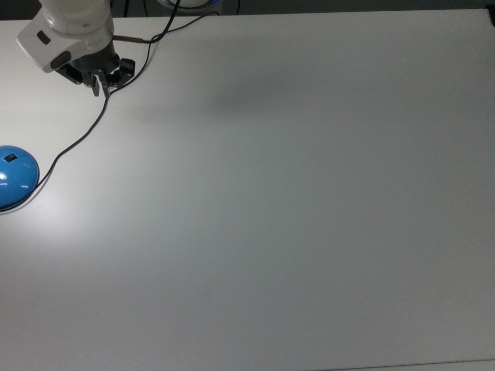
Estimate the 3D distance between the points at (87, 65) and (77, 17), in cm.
11.2
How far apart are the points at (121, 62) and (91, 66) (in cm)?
6.6
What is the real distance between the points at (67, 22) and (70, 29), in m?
0.010
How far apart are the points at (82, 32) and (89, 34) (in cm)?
1.1
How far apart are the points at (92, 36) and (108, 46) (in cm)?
6.0
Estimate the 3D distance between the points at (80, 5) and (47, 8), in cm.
5.0
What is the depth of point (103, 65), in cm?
69.2
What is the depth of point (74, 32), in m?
0.591
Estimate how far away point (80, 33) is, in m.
0.596
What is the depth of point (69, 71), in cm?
75.1
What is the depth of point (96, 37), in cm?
61.7
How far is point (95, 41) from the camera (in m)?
0.624
